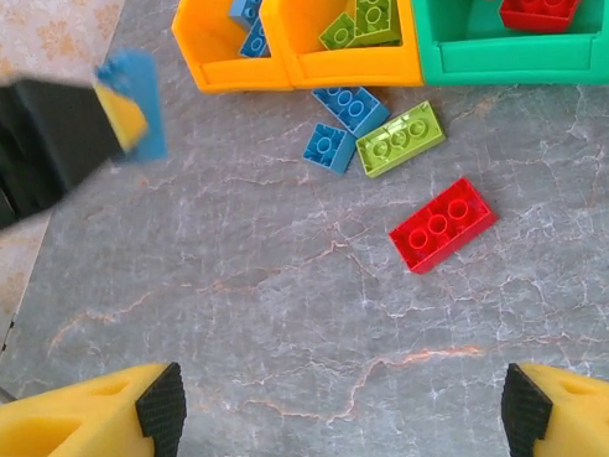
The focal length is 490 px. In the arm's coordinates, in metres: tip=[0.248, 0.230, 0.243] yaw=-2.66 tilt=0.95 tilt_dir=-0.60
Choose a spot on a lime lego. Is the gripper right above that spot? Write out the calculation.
Lime lego: pixel (400, 138)
Going straight down, the gripper lands at: (559, 378)
Offset right in the image ≈ -0.085 m
Offset up in the image ≈ 0.171 m
Image right, in the arm's axes = (cos(yaw), sin(yaw)) = (cos(-2.66), sin(-2.66)) = (-0.886, -0.463)
Image up, in the arm's axes = (-sin(yaw), cos(yaw)) = (0.463, -0.886)
Move = offset right · image right + offset up · image up = -0.085 · (-0.886, -0.463) + 0.171 · (0.463, -0.886) = (0.154, -0.112) m
New position = tip + move = (0.248, 0.230) + (0.154, -0.112) = (0.402, 0.118) m
Length of the move = √(0.154² + (-0.112)²) = 0.190 m
Lined up (within 0.02 m)? 0.190 ≥ 0.02, so no
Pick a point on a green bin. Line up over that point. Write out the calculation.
Green bin: pixel (521, 58)
Going straight down, the gripper lands at: (559, 378)
Offset right in the image ≈ 0.013 m (measured in the arm's xy plane; from this camera angle, the point appears left of the landing spot)
Offset up in the image ≈ 0.185 m
Image right, in the arm's axes = (cos(yaw), sin(yaw)) = (cos(-2.66), sin(-2.66)) = (-0.886, -0.463)
Image up, in the arm's axes = (-sin(yaw), cos(yaw)) = (0.463, -0.886)
Move = offset right · image right + offset up · image up = 0.013 · (-0.886, -0.463) + 0.185 · (0.463, -0.886) = (0.074, -0.170) m
New position = tip + move = (0.248, 0.230) + (0.074, -0.170) = (0.322, 0.060) m
Length of the move = √(0.074² + (-0.170)²) = 0.185 m
Lined up before moving (within 0.02 m)? 0.185 ≥ 0.02, so no
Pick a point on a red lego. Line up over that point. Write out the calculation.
Red lego: pixel (441, 224)
Going straight down, the gripper lands at: (559, 378)
Offset right in the image ≈ -0.056 m
Offset up in the image ≈ 0.097 m
Image right, in the arm's axes = (cos(yaw), sin(yaw)) = (cos(-2.66), sin(-2.66)) = (-0.886, -0.463)
Image up, in the arm's axes = (-sin(yaw), cos(yaw)) = (0.463, -0.886)
Move = offset right · image right + offset up · image up = -0.056 · (-0.886, -0.463) + 0.097 · (0.463, -0.886) = (0.095, -0.060) m
New position = tip + move = (0.248, 0.230) + (0.095, -0.060) = (0.343, 0.170) m
Length of the move = √(0.095² + (-0.060)²) = 0.112 m
Lined up before moving (within 0.02 m)? 0.112 ≥ 0.02, so no
